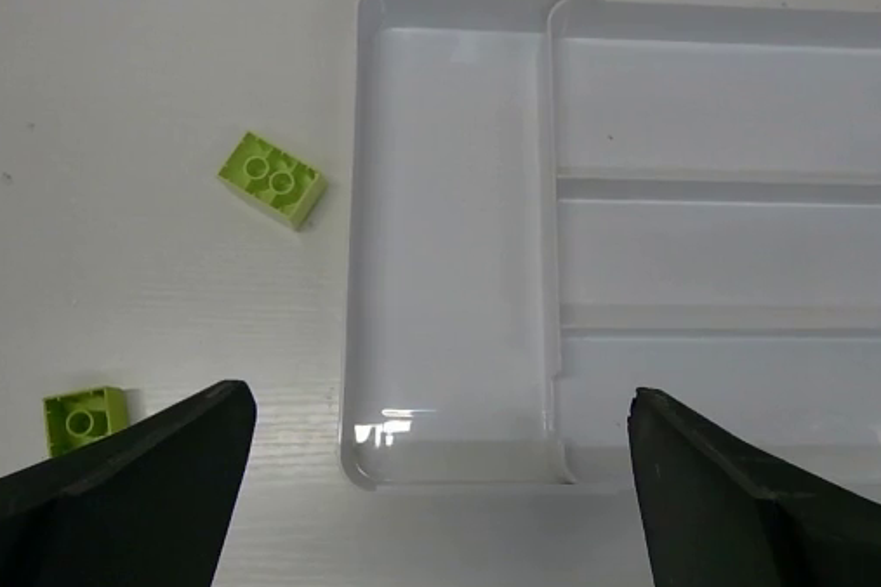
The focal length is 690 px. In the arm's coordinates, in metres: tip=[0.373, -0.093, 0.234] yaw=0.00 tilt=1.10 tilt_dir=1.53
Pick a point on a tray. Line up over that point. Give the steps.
Tray: pixel (744, 212)
Where the gripper would land: (418, 443)
Error right in the picture: about 0.186 m
Error up in the picture: about 0.132 m
Picture right, in the arm's axes = (cos(yaw), sin(yaw)) = (cos(0.00), sin(0.00)) = (1.000, 0.000)
Picture up, in the arm's axes = (-sin(yaw), cos(yaw)) = (0.000, 1.000)
Move = error right * picture right + error up * picture up = 0.186 * (1.000, 0.000) + 0.132 * (0.000, 1.000) = (0.186, 0.132) m
New position = tip + move = (0.373, -0.093) + (0.186, 0.132) = (0.559, 0.039) m
Distance to move = sqrt(0.186^2 + 0.132^2) = 0.228 m
Lined up before the move (within 0.02 m)? 0.228 >= 0.02, so no
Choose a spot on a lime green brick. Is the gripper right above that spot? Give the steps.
Lime green brick: pixel (261, 174)
Where the gripper would land: (418, 443)
Error right in the picture: about -0.089 m
Error up in the picture: about 0.145 m
Picture right, in the arm's axes = (cos(yaw), sin(yaw)) = (cos(0.00), sin(0.00)) = (1.000, 0.000)
Picture up, in the arm's axes = (-sin(yaw), cos(yaw)) = (0.000, 1.000)
Move = error right * picture right + error up * picture up = -0.089 * (1.000, 0.000) + 0.145 * (0.000, 1.000) = (-0.089, 0.145) m
New position = tip + move = (0.373, -0.093) + (-0.089, 0.145) = (0.284, 0.052) m
Distance to move = sqrt((-0.089)^2 + 0.145^2) = 0.170 m
Lined up (within 0.02 m)? 0.170 >= 0.02, so no
